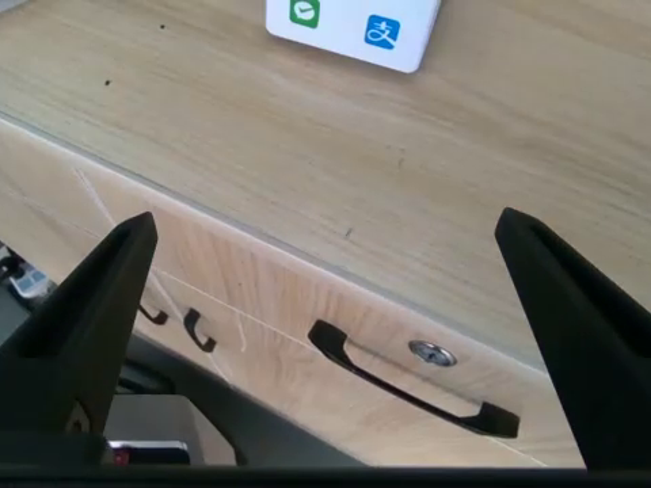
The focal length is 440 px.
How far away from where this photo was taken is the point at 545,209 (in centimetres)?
25.7

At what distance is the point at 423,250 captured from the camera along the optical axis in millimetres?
235

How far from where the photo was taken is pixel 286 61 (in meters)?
0.28

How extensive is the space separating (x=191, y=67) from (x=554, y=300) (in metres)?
0.25

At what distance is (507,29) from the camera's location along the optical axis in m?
0.32

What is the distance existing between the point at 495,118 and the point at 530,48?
0.08 m

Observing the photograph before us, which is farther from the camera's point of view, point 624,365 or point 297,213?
point 297,213

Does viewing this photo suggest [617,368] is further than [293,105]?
No

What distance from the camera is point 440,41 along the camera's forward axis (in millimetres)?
305

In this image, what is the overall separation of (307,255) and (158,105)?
0.421 ft

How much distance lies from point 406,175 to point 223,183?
10.2cm

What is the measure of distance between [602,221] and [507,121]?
80 millimetres

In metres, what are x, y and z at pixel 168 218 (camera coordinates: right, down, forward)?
(-0.088, -0.014, 0.243)

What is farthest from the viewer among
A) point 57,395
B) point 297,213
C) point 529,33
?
point 529,33

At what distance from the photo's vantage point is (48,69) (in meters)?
0.26

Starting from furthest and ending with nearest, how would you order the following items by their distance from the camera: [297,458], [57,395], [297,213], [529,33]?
[297,458]
[529,33]
[297,213]
[57,395]

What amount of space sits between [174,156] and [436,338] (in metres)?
0.17

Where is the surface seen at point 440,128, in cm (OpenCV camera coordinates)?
(6.8, -7.0, 27.2)

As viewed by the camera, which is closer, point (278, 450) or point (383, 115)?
point (383, 115)

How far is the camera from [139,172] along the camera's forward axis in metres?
0.23

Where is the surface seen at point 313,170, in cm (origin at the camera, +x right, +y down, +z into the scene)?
(-0.7, -4.1, 24.7)

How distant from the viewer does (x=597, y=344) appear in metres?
0.08

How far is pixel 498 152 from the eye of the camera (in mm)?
270
